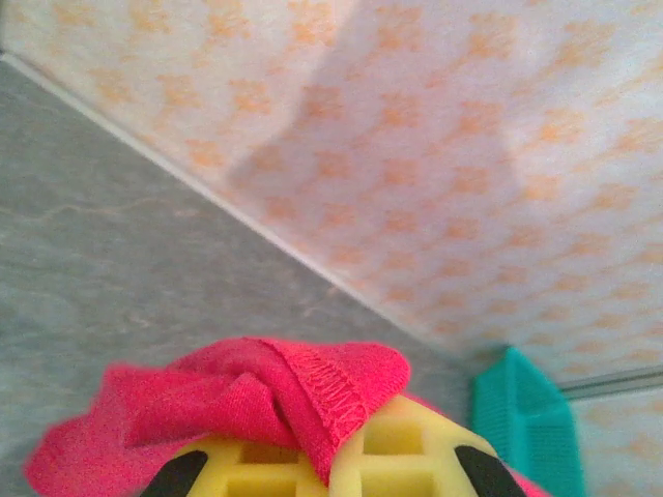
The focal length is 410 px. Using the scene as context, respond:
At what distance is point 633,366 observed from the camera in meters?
0.826

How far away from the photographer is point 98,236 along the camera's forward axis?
18.84 inches

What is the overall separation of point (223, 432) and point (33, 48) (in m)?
0.626

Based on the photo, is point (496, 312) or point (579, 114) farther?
point (496, 312)

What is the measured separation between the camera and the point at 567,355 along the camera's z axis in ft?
2.745

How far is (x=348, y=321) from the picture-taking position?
700 millimetres

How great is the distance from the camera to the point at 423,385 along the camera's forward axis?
762 millimetres

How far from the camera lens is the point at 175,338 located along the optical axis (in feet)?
1.606

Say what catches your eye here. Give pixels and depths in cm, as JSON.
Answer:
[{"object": "basket", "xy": [523, 414], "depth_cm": 93.4}]

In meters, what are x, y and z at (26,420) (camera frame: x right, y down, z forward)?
(-0.273, 0.156, 0.368)

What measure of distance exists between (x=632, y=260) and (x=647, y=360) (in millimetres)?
329

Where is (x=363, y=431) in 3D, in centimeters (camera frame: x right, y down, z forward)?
(0.6, 3.2, 7.2)

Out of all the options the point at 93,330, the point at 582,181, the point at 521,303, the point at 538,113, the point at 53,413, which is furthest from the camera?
the point at 521,303

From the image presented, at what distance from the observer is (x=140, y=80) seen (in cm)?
51.9

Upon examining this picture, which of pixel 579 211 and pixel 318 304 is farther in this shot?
pixel 318 304

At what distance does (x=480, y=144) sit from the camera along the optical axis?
1.668ft

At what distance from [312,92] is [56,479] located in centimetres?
47.0

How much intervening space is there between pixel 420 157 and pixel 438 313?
368 millimetres
